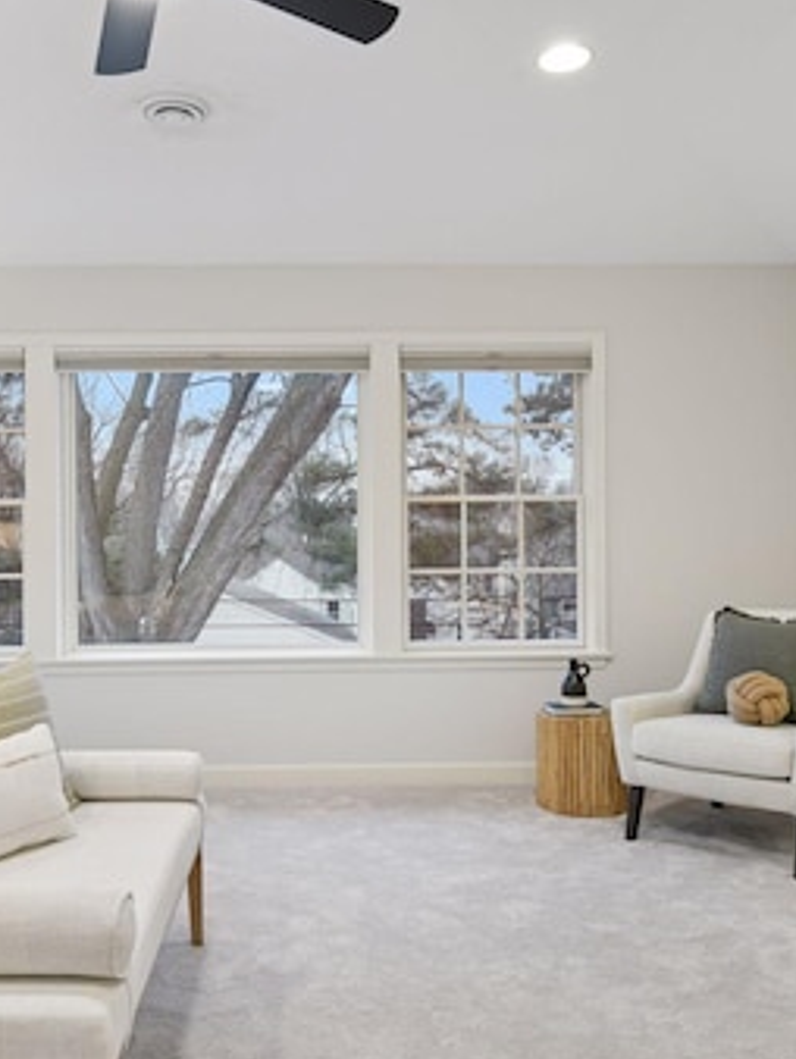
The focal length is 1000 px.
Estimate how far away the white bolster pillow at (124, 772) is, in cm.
275.6
